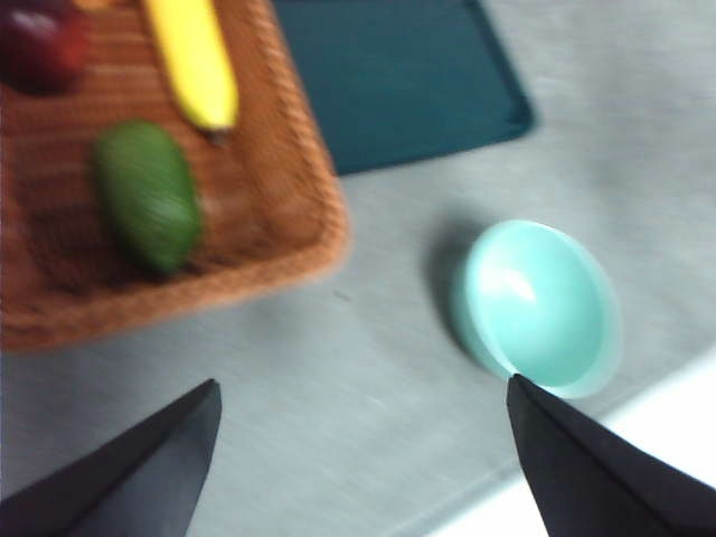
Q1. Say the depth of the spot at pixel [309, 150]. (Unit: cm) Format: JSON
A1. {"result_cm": 30.8}

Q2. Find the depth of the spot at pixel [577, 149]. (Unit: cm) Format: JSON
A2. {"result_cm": 49.1}

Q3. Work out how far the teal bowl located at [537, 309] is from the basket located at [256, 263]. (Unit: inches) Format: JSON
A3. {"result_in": 9.3}

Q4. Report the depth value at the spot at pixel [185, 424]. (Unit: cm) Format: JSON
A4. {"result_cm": 10.1}

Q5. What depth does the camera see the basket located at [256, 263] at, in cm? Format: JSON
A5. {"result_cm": 28.6}

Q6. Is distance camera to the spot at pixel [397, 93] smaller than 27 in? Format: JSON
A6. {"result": true}

